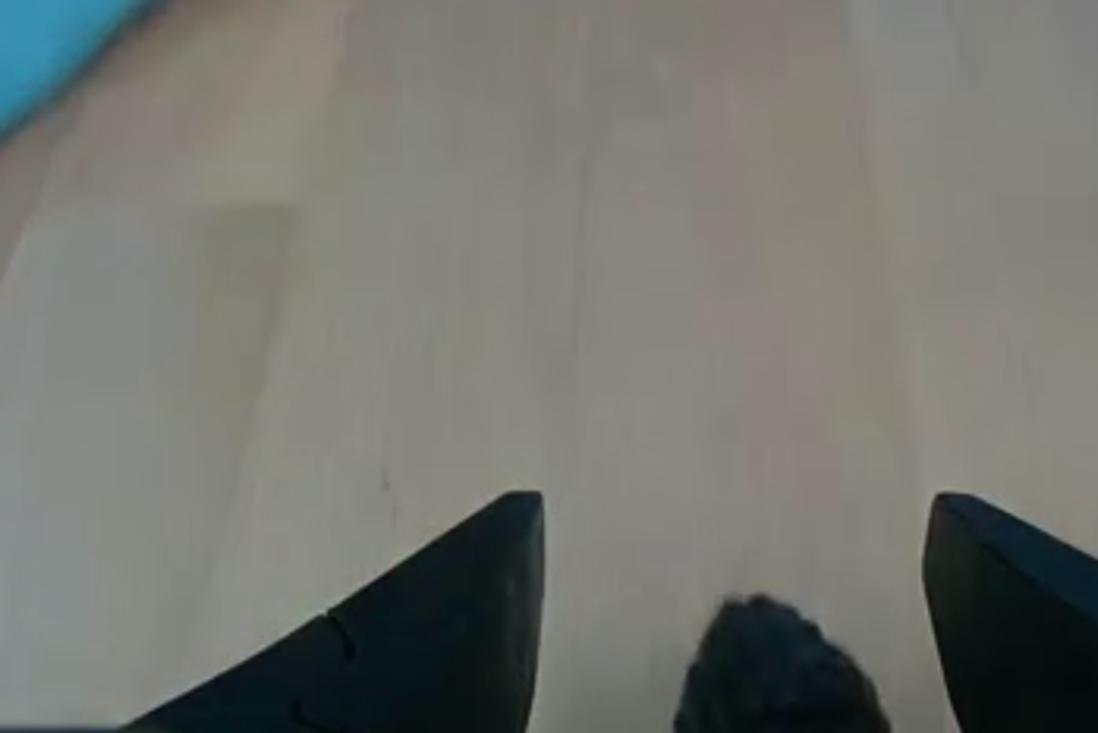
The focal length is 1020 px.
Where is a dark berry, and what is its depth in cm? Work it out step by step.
Location: (784, 721)
Opposite edges: (674, 723), (888, 723)
Apparent size = 888 − 674 = 214 px
Actual size ≈ 2.4 cm
Distance = focal length × actual size / apparent size = 1020 × 2.4 / 214 = 11.4 cm
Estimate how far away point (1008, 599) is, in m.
0.086
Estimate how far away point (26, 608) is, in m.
0.138
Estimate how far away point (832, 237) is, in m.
0.159
